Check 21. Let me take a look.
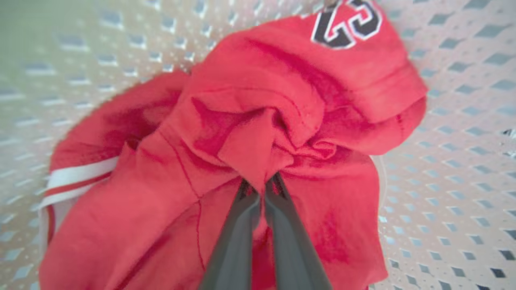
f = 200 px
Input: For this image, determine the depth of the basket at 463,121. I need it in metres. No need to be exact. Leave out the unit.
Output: 0.09
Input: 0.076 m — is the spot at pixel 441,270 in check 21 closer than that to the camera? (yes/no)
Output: No
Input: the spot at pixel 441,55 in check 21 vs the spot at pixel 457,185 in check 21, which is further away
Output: spot at pixel 457,185 in check 21
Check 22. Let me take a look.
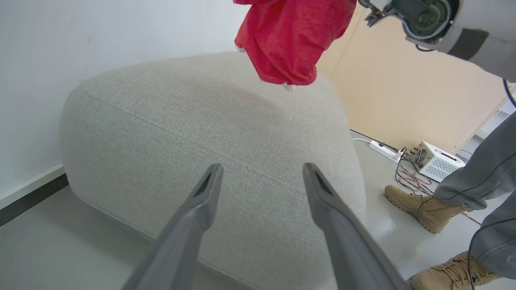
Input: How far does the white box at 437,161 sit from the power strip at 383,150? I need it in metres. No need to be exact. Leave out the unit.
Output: 0.29
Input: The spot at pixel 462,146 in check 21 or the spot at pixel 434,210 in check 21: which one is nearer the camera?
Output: spot at pixel 462,146 in check 21
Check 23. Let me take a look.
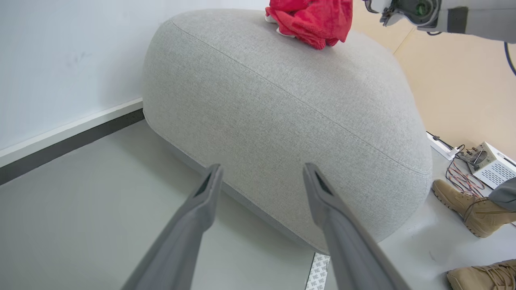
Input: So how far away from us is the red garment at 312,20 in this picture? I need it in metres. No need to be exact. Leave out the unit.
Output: 0.32
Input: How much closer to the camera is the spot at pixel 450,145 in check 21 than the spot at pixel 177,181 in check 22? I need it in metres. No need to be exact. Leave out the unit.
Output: 0.18
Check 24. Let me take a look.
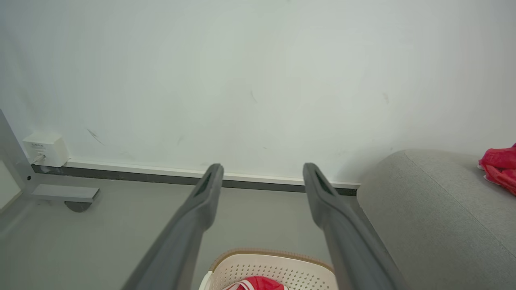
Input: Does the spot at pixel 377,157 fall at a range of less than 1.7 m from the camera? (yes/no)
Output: Yes
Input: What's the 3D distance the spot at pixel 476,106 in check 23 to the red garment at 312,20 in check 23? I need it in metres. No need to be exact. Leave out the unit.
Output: 1.39
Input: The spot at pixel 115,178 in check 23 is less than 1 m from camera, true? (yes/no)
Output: Yes
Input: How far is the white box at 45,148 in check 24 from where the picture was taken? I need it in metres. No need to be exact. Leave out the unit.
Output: 0.56
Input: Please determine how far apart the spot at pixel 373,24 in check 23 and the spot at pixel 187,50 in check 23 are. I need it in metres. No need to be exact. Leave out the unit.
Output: 1.36
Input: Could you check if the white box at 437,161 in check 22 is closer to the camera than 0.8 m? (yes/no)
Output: No
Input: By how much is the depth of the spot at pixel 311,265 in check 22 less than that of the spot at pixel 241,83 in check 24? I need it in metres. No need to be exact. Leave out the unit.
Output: 0.26
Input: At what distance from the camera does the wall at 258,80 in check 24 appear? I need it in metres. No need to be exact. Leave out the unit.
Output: 0.56
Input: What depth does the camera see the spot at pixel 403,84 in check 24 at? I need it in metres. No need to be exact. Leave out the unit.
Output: 0.60
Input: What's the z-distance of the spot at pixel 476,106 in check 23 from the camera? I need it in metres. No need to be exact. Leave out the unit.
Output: 1.07
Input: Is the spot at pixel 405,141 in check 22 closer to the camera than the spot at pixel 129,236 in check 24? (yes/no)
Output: No
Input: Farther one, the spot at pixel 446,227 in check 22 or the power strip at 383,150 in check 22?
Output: power strip at 383,150 in check 22
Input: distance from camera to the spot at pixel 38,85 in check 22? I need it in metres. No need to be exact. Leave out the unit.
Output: 0.35
